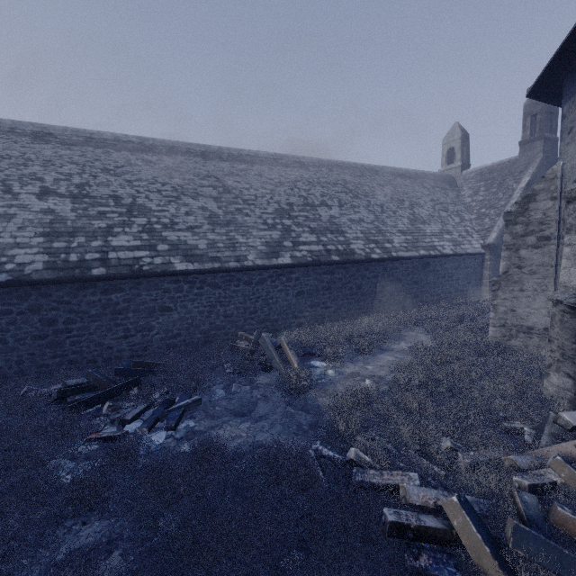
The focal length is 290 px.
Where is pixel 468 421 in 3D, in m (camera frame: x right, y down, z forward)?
(2.92, 2.16, 4.66)

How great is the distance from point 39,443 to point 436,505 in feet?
19.1

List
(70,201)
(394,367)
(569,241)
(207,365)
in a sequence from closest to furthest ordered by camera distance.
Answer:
(569,241), (394,367), (207,365), (70,201)

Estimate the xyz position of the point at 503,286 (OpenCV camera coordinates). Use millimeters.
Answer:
(6216, -39, 8305)

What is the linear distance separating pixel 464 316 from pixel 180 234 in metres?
11.9

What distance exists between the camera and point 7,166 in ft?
32.5

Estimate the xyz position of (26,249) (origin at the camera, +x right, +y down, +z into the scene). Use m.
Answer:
(-7.05, -1.03, 7.76)

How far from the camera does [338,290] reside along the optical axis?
11703mm

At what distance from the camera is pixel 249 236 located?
35.7 feet

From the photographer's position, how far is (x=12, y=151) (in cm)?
1056

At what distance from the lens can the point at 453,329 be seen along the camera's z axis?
10148 mm

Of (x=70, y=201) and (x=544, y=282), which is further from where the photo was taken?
(x=70, y=201)

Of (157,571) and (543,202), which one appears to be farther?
(543,202)

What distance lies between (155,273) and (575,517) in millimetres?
9140

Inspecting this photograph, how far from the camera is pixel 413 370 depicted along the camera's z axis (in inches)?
264

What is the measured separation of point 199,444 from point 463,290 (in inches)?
607

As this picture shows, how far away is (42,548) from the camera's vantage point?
10.4 feet

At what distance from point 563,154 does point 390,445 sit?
27.6 feet

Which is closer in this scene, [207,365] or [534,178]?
[207,365]

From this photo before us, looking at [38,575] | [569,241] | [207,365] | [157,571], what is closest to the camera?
[157,571]

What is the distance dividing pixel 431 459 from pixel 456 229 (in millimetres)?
15699

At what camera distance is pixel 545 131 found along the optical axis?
17.7 m

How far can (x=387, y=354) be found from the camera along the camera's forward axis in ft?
29.1
